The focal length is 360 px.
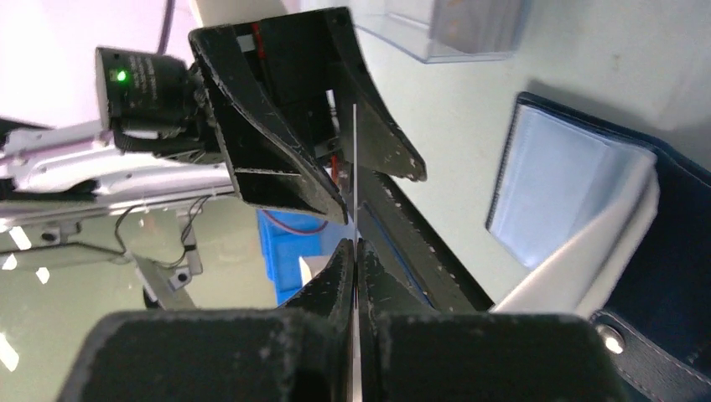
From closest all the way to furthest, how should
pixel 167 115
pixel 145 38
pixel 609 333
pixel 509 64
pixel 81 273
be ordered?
pixel 609 333 < pixel 509 64 < pixel 167 115 < pixel 145 38 < pixel 81 273

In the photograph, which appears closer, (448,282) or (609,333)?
(609,333)

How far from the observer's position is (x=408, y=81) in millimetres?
352

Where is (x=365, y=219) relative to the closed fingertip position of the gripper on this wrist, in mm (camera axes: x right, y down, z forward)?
(10, 6, 360)

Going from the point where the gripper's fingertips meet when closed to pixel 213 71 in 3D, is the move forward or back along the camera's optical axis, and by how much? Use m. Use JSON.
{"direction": "forward", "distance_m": 0.034}

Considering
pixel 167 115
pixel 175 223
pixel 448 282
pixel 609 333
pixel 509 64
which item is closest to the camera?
pixel 609 333

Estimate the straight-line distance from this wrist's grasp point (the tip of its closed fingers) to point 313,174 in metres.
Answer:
0.05

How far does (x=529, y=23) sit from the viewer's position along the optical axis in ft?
0.69

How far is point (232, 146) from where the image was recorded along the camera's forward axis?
0.21 m

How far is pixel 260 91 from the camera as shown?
192 millimetres

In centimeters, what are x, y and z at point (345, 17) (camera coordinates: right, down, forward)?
(-0.8, -11.9, 23.1)

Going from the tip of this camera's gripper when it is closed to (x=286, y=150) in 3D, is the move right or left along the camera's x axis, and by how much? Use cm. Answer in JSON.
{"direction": "left", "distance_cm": 3.7}

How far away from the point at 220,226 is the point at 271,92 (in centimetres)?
104.6

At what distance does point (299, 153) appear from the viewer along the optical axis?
0.602 ft

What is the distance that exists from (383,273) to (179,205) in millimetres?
908

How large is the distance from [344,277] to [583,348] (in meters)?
0.07

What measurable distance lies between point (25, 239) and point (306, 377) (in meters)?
1.06

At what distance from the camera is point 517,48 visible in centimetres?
22.2

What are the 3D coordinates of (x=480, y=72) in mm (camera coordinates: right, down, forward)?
(87, -93, 257)

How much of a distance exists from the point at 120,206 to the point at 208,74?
79.3cm

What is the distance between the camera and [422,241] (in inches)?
14.58

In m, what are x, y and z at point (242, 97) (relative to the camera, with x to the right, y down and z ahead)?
(-0.060, -0.055, 0.186)

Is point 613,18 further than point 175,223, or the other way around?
point 175,223

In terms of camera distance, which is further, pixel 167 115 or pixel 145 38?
pixel 145 38

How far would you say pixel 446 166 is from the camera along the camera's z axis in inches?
12.34

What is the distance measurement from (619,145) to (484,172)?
10.9 centimetres

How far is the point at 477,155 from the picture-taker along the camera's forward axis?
0.27 metres
